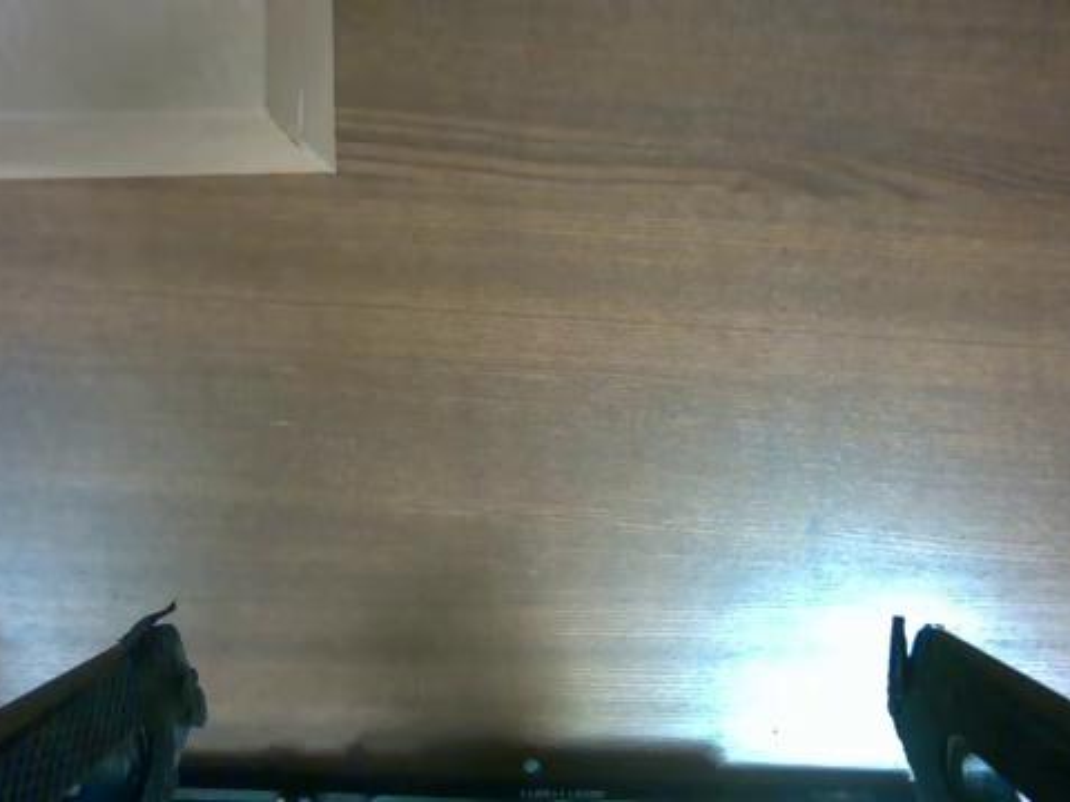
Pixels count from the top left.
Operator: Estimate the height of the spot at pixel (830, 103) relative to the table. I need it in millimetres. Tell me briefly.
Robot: Measured up from the table, the spot at pixel (830, 103) is at 0 millimeters.
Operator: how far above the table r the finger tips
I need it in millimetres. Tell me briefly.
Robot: The fingertips are 292 millimeters off the table.
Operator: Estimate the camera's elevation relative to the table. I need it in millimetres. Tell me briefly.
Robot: The camera is 386 millimeters above the table.
